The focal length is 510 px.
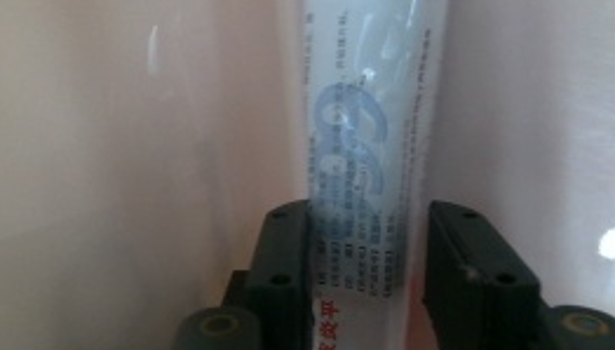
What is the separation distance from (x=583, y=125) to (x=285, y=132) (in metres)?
0.066

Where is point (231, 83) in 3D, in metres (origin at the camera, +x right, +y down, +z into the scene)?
(-0.019, -0.022, 0.129)

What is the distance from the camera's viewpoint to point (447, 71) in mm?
111

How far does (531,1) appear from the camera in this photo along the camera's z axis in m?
0.103

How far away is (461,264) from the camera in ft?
0.258

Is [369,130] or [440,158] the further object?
[440,158]

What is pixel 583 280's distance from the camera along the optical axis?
10.9cm

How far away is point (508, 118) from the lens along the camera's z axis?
109 millimetres

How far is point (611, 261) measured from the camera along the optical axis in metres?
0.107

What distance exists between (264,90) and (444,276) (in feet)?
0.213

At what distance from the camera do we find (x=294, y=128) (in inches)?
4.94

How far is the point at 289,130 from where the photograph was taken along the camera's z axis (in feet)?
0.413

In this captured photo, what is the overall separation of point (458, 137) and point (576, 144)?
24mm

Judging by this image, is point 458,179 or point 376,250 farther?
point 458,179

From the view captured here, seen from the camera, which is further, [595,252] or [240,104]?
[240,104]

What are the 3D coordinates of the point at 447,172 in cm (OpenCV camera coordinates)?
(3.1, 0.0, 11.4)

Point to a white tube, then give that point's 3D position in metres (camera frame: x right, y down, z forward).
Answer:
(369,144), at (0.011, -0.005, 0.088)

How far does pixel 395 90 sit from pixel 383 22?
0.036ft
